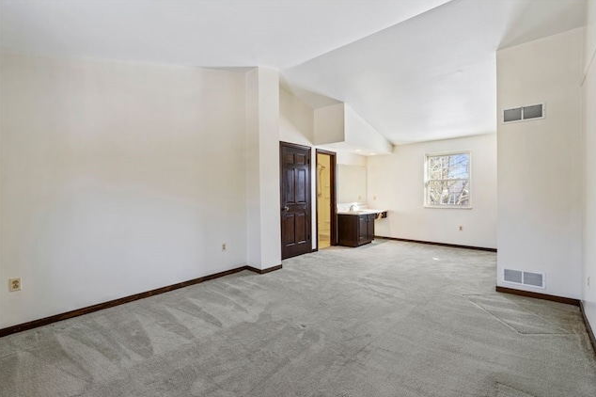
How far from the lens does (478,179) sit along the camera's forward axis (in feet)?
19.4

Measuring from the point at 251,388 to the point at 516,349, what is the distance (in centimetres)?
198

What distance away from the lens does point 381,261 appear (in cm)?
504

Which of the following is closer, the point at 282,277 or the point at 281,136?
the point at 282,277

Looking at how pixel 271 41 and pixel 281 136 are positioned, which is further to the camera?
pixel 281 136

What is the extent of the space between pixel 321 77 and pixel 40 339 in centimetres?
440

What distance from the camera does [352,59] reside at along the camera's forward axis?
12.9 feet

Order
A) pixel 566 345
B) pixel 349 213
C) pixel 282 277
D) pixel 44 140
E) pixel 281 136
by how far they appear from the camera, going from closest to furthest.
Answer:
pixel 566 345
pixel 44 140
pixel 282 277
pixel 281 136
pixel 349 213

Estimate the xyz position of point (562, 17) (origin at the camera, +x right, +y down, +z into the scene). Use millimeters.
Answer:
(2525, -1726, 2854)

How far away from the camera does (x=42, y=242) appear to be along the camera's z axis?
109 inches

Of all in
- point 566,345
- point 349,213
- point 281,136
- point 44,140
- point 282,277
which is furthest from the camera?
point 349,213

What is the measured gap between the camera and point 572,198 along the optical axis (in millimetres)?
3071

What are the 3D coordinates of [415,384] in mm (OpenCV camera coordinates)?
(740, 1165, 1872)

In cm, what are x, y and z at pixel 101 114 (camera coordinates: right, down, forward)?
(-205, -88, 310)

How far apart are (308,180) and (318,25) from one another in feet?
9.99

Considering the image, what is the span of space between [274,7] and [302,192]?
3.32m

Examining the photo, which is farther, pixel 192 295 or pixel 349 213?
pixel 349 213

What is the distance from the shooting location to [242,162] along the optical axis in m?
4.45

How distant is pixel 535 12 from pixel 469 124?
2.71 m

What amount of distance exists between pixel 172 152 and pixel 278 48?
179 centimetres

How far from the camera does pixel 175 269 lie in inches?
147

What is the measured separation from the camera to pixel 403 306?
3101 millimetres

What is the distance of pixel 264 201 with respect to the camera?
435cm
